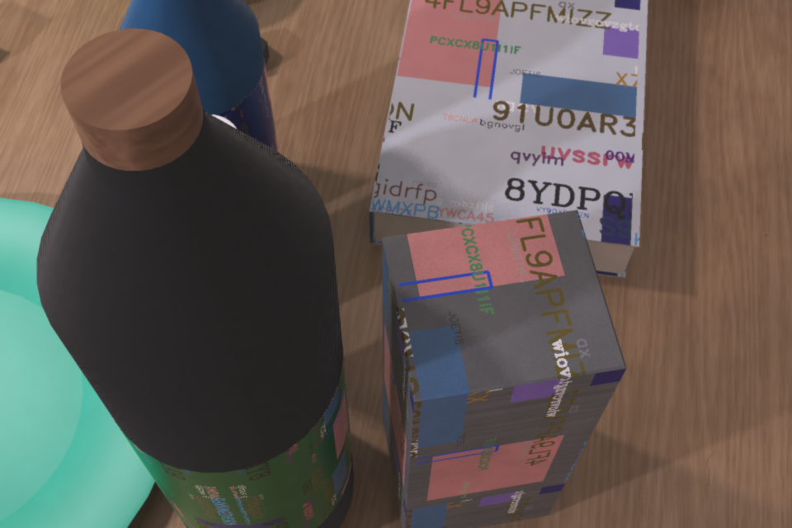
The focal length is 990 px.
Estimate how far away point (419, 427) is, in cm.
34.8
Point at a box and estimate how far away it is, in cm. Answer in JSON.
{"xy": [492, 367], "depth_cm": 33.1}
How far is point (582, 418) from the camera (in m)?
0.370
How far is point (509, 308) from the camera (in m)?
0.342
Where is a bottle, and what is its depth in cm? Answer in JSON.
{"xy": [199, 294], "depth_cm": 26.1}
